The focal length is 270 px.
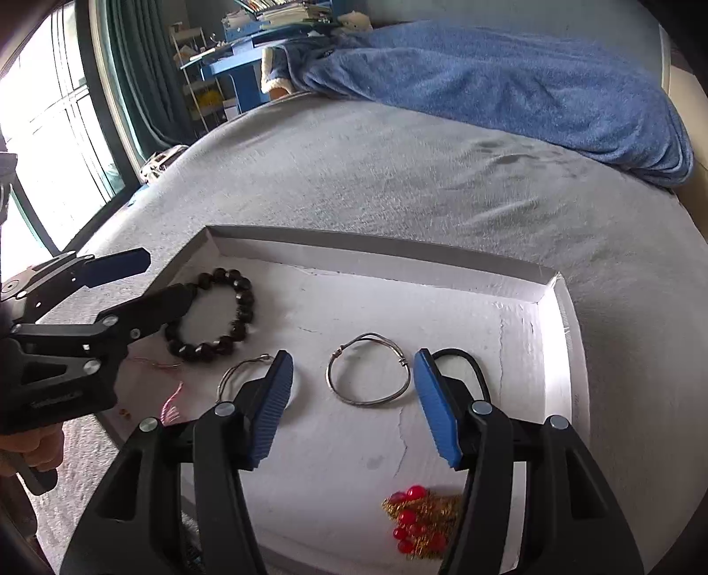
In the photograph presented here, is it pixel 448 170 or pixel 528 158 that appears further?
pixel 528 158

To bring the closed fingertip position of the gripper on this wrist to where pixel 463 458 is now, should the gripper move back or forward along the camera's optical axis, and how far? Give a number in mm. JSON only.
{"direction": "back", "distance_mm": 68}

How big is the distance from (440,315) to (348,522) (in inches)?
5.38

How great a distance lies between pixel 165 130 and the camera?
4.098 feet

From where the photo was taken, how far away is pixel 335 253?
0.639ft

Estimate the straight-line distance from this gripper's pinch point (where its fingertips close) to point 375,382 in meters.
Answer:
0.03

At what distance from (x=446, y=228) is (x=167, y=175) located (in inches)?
19.78

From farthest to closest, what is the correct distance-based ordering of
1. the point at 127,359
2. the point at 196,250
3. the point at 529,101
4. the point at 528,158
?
the point at 529,101 → the point at 528,158 → the point at 196,250 → the point at 127,359

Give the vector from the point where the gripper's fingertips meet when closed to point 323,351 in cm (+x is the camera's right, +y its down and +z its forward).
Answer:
(-1.8, 0.2, 3.6)

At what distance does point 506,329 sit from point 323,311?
12.5 cm

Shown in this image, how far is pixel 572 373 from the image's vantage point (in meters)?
0.10

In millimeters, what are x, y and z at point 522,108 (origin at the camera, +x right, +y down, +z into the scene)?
(424, -451, 460)

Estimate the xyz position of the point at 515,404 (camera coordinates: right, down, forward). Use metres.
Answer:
(0.095, 0.066, 0.125)

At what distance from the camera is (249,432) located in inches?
2.65

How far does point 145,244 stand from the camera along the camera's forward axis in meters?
0.28

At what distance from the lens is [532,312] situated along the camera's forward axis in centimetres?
16.0

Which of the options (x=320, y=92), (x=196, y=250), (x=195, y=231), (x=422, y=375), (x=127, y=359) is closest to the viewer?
(x=422, y=375)

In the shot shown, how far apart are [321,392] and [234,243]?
15.0cm

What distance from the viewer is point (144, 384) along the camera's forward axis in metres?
0.15

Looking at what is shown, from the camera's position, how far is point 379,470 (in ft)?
0.38

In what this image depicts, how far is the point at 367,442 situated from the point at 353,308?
89 mm

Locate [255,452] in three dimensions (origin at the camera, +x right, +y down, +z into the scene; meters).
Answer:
(-0.027, 0.046, 0.064)

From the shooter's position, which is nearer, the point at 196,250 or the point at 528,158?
the point at 196,250

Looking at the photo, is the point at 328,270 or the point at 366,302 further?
the point at 328,270

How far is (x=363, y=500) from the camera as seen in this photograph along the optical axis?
0.347 feet

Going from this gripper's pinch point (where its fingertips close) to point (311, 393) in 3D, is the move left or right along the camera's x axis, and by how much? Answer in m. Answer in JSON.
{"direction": "left", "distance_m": 0.024}

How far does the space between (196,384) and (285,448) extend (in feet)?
0.25
